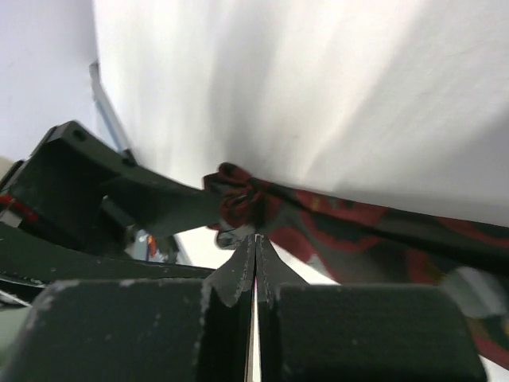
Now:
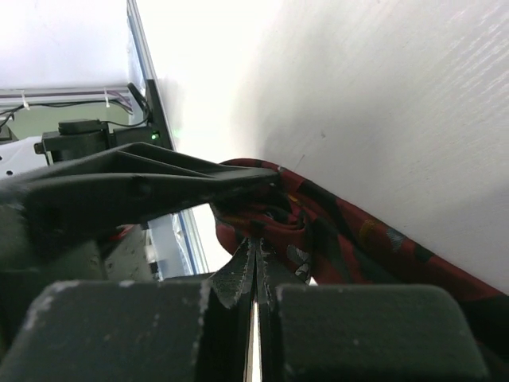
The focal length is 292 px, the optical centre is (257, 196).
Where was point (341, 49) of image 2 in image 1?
[293, 61]
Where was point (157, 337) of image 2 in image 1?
on the gripper
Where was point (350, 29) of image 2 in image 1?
[295, 45]
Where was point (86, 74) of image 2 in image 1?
hidden
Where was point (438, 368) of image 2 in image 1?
on the gripper
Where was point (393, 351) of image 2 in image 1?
on the gripper
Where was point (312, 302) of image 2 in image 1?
on the gripper
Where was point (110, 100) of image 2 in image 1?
hidden
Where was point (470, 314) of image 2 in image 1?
on the gripper
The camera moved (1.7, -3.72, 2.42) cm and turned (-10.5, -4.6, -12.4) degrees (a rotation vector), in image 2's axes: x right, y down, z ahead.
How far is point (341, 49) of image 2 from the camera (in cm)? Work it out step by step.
In image 1: (293, 61)
Lens distortion: small
With the camera's turn undone = (293, 61) rotated by (10.5, 4.6, 12.4) degrees = (361, 2)
Shift in y = 2 - 49 = -47 px
Pixels from centre = 2 - 196 = -194 px
Depth = (focal length * move down - pixels from centre * move ahead) / shift = (292 * (-3.72) - (-194) * 2.42) / (-47) = (-1086.24 - (-469.48)) / (-47) = -616.76 / (-47) = 13.1 cm
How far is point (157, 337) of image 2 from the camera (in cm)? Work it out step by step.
In image 1: it moves with the camera, so can't triangulate
Depth ~ 2.6 cm
